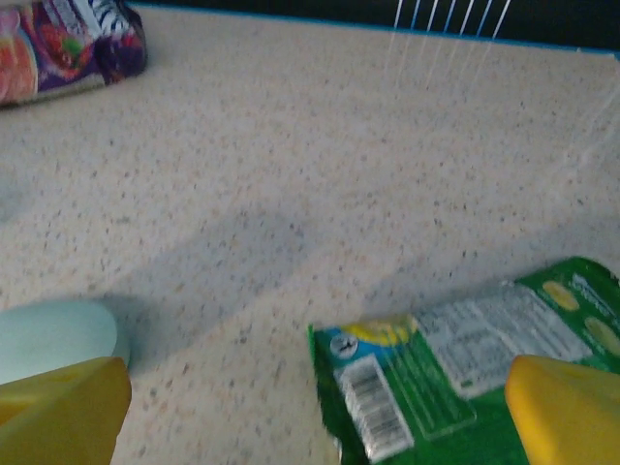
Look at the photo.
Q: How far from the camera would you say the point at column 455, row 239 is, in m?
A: 0.221
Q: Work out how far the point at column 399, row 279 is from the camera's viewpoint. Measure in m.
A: 0.202
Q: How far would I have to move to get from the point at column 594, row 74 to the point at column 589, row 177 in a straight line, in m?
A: 0.169
